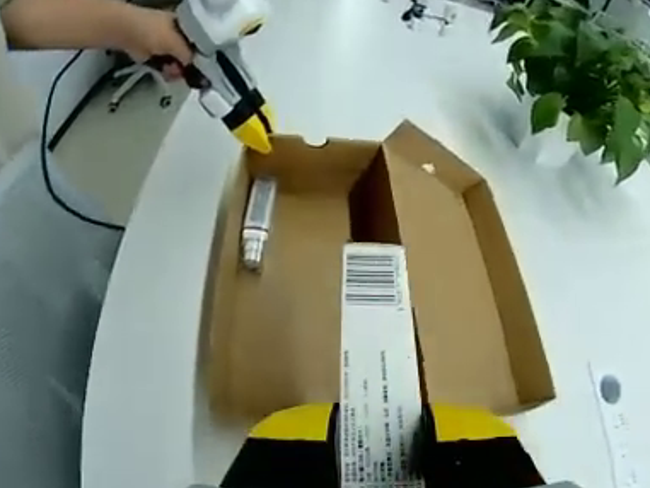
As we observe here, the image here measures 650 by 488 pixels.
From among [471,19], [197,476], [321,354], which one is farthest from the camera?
[471,19]

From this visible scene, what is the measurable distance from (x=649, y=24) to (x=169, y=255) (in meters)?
6.726

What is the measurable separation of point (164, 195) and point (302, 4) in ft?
2.878

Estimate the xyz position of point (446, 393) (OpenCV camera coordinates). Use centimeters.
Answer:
(8.9, 11.4, 24.5)

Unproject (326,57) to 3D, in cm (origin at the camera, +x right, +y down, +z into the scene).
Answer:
(-0.8, -40.7, 71.1)

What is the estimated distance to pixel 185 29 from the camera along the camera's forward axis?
0.286 meters

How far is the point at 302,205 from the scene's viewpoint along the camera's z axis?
44.0 cm

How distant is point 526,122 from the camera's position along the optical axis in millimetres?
558

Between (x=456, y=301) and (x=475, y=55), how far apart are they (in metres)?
0.874

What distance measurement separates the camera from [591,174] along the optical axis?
1.951ft

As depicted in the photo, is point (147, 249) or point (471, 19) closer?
point (147, 249)

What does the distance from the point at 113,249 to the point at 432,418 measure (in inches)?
15.95

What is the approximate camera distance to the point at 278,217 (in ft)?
1.390

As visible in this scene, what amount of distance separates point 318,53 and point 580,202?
623mm

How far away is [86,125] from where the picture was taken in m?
1.666

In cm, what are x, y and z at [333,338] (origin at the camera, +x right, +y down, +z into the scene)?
(0.7, 9.2, 34.2)

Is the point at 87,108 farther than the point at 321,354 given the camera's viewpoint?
Yes

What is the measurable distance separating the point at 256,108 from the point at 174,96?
6.099 ft

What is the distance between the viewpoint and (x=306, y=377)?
0.316 m

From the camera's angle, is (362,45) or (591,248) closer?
(591,248)

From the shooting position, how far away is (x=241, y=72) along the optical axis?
360 mm

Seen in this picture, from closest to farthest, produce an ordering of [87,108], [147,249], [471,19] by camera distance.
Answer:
1. [147,249]
2. [471,19]
3. [87,108]

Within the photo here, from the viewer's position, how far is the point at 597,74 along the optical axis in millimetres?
379
